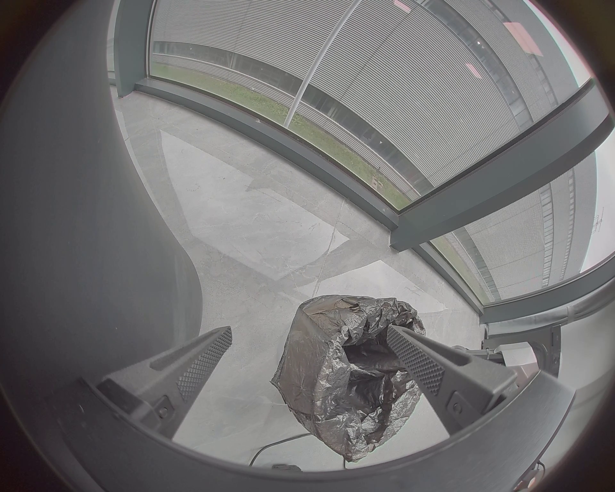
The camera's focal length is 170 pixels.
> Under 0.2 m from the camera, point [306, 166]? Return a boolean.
False
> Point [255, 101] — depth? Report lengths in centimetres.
About 47.0 cm.
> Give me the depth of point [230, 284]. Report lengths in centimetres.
About 35.7 cm.
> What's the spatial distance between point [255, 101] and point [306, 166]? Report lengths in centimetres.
About 32.1 cm.
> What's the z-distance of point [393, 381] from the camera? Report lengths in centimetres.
About 22.4 cm.
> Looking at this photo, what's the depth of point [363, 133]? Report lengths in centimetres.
About 47.3 cm.
